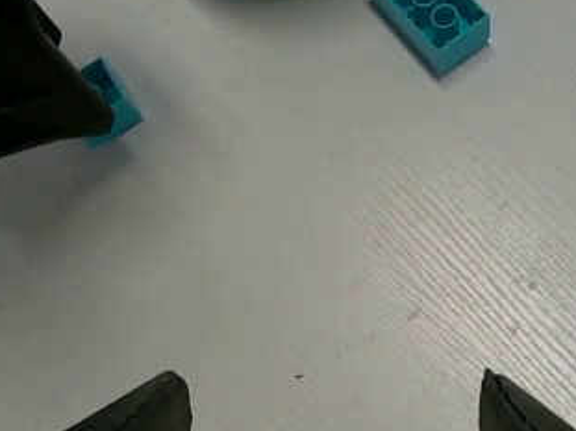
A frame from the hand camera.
What's the camera depth reading for the spot at (302, 23) (mm)? No need to be exact. Return JSON.

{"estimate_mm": 408}

What distance separates the spot at (338, 413) from the camera (mm)? No need to be exact. Return JSON.

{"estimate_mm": 326}

Ranking the spot at (308, 402) and the spot at (123, 0) by distance from the camera, which comes out farther? Return JSON.

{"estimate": "spot at (123, 0)"}

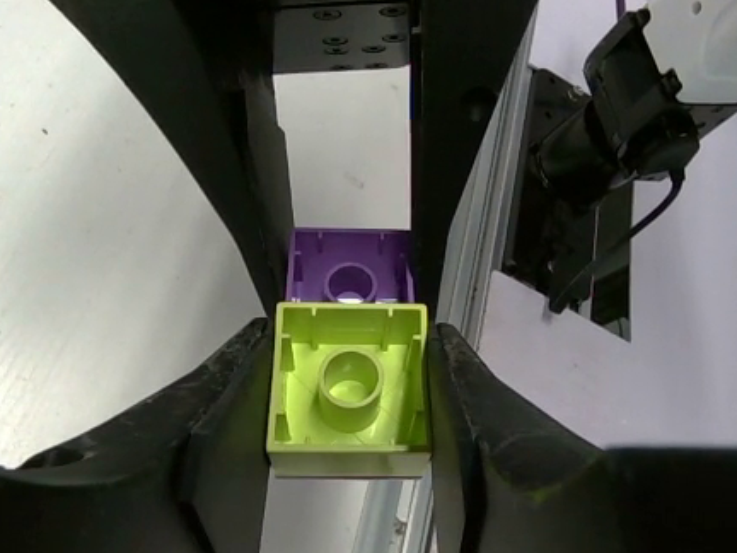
What's the camera depth reading for the spot at (331, 144) (mm)? No need to be exact. Return JSON.

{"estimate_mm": 435}

What distance separates the spot at (357, 453) from the camera (mm)? No need to be exact. Return JSON.

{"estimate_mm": 130}

Ranking the spot at (372, 398) and the spot at (403, 200) by distance from the camera, which comes out farther? Return JSON.

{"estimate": "spot at (403, 200)"}

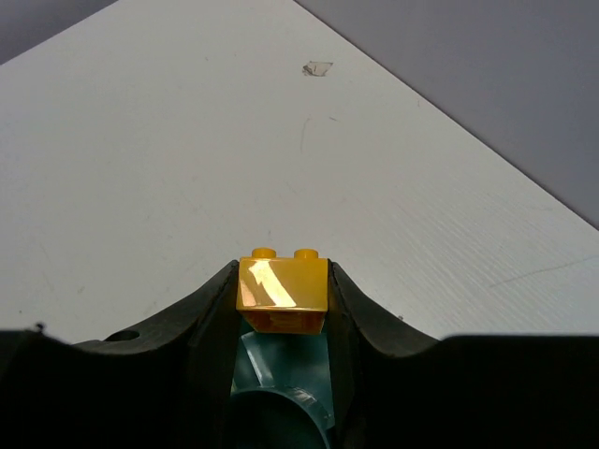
What's the camera depth reading for the spot at (95, 56) (mm)? No need to be exact. Return JSON.

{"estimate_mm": 421}

What distance separates the spot at (264, 138) from the camera (mm)? No need to be exact. Return JSON.

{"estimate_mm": 352}

Ranking the spot at (244, 87) and the spot at (486, 81) by distance from the camera, which comes out farther? Return JSON.

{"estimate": "spot at (244, 87)"}

